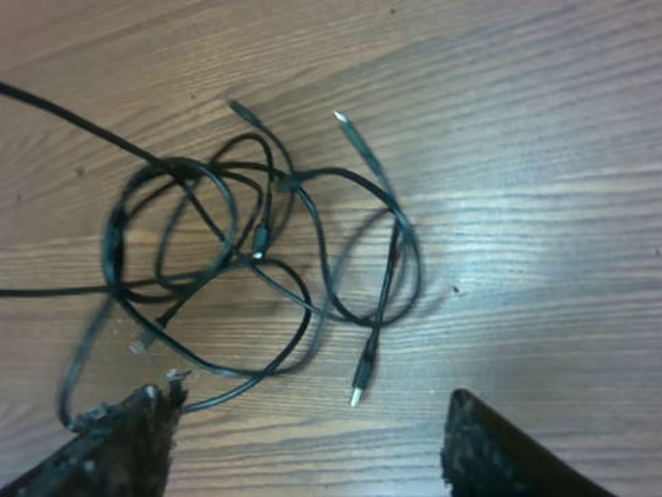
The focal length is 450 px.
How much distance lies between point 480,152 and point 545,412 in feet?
0.590

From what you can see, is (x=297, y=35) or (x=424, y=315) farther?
(x=297, y=35)

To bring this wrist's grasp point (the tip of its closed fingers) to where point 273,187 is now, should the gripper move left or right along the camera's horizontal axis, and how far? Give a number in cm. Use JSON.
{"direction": "left", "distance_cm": 4.4}

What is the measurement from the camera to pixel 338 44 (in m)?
0.365

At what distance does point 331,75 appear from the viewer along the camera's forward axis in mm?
365

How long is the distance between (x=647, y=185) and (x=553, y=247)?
6.7cm

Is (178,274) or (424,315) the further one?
(178,274)

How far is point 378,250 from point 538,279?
0.111m

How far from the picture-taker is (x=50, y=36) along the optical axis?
1.573 ft

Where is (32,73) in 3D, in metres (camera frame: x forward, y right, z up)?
(0.484, -0.335, 0.196)

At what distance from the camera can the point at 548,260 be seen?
0.302 meters

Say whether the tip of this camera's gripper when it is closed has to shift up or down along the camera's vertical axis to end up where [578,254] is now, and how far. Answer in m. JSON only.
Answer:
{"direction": "up", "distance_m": 0.030}

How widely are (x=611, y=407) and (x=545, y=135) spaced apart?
0.180 metres

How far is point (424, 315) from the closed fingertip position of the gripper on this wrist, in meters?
0.241

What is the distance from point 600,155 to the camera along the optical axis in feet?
0.976

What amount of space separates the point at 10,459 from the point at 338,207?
0.426 meters

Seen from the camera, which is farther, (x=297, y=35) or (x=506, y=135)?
(x=297, y=35)

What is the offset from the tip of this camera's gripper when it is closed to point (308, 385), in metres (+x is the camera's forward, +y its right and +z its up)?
(0.253, -0.014, -0.072)

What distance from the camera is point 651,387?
0.278 m

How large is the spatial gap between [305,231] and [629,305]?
0.742ft

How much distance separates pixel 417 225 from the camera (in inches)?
13.08

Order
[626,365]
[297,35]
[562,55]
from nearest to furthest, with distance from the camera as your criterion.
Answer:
[626,365], [562,55], [297,35]

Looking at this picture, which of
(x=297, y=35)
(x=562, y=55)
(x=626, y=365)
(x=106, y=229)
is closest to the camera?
(x=626, y=365)

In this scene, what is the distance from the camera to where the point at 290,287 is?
0.360m

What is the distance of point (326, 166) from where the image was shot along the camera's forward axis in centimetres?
35.9

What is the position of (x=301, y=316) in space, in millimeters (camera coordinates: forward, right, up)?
(355, -24, -54)

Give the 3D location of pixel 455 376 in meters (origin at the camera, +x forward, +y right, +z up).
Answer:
(0.314, 0.086, -0.089)
